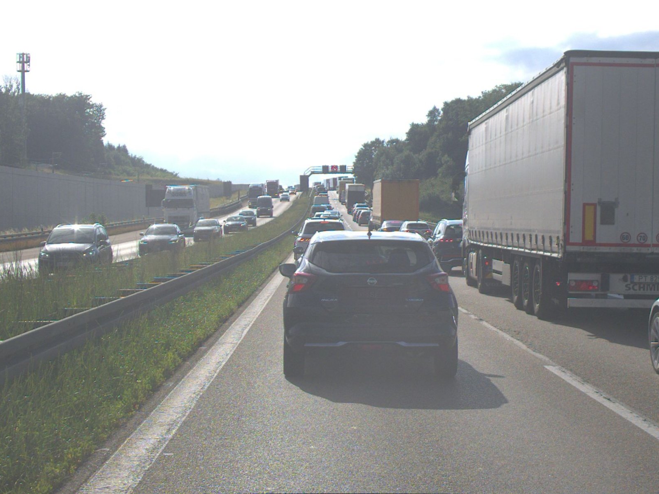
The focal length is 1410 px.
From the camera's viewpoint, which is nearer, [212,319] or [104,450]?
[104,450]

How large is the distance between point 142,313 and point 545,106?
400 inches

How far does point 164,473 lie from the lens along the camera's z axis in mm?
8785

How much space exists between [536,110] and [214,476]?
17107 mm

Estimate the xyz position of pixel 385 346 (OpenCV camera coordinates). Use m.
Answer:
(0.53, 0.94, 13.41)

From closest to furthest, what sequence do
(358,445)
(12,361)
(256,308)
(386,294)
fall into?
(12,361) → (358,445) → (386,294) → (256,308)

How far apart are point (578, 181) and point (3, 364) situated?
40.2 ft

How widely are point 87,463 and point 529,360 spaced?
26.6 feet

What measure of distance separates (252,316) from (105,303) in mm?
9615

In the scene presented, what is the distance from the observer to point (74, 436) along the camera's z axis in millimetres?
9497

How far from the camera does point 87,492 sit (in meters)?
8.17

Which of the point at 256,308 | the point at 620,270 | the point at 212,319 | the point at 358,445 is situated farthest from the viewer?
the point at 256,308

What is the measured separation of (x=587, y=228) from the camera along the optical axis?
20285 mm

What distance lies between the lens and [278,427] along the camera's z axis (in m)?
10.7

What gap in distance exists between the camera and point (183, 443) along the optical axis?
9876mm

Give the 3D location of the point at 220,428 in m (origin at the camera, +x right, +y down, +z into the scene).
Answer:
(-0.82, 1.36, 10.63)

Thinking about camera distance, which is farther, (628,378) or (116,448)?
(628,378)

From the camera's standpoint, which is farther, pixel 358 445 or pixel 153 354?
pixel 153 354

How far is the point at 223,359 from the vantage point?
15955mm

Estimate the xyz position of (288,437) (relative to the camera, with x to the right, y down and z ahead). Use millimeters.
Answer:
(-298, 1375, 10256)

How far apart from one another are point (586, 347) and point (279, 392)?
6197 millimetres

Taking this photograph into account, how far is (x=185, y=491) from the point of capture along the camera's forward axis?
8.08 metres

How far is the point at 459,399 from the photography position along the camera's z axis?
12509 millimetres
